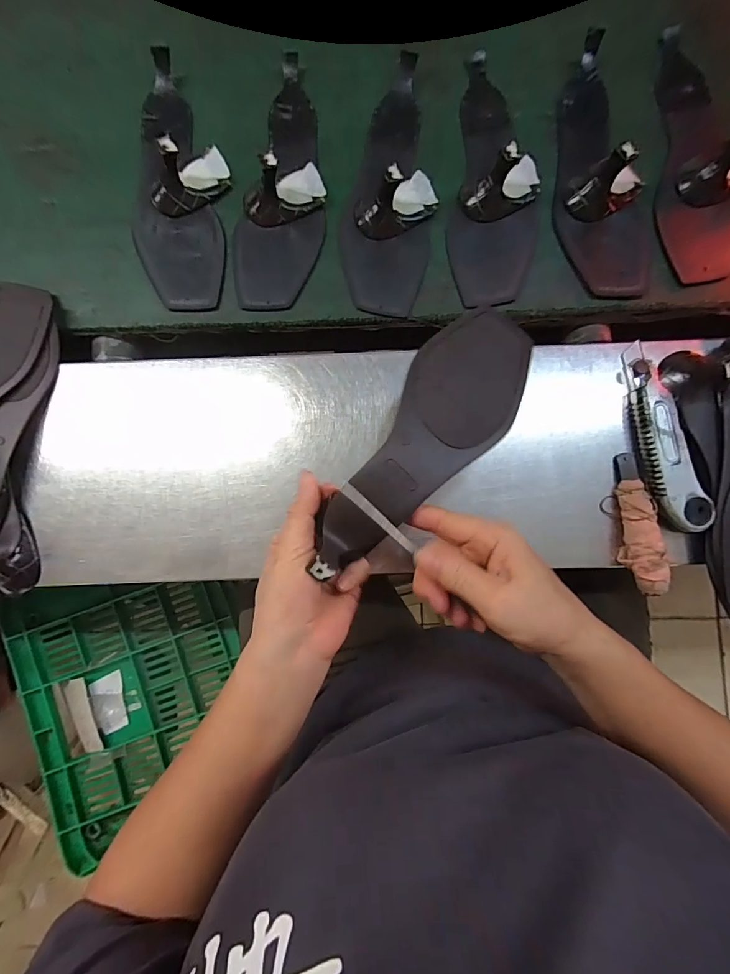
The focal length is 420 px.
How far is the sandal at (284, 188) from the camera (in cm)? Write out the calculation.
Edges: (301, 76), (238, 303)
True span across the view ~ 21.6 cm
Span in the image = sqrt((301 - 238)**2 + (303 - 76)**2) = 236 px
Depth = focal length * true span / span in the image = 420 * 21.6 / 236 = 38.4 cm
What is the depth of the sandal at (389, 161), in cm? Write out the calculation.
Edges: (415, 52), (372, 314)
True span across the view ~ 24.2 cm
Span in the image = sqrt((415 - 372)**2 + (314 - 52)**2) = 266 px
Depth = focal length * true span / span in the image = 420 * 24.2 / 266 = 38.2 cm
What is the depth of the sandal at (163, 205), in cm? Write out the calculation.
Edges: (168, 46), (156, 293)
True span across the view ~ 22.6 cm
Span in the image = sqrt((168 - 156)**2 + (293 - 46)**2) = 247 px
Depth = focal length * true span / span in the image = 420 * 22.6 / 247 = 38.4 cm
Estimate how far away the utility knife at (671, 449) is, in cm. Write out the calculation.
Edges: (626, 349), (696, 533)
True span across the view ~ 16.6 cm
Span in the image = sqrt((696 - 626)**2 + (533 - 349)**2) = 197 px
Depth = focal length * true span / span in the image = 420 * 16.6 / 197 = 35.4 cm
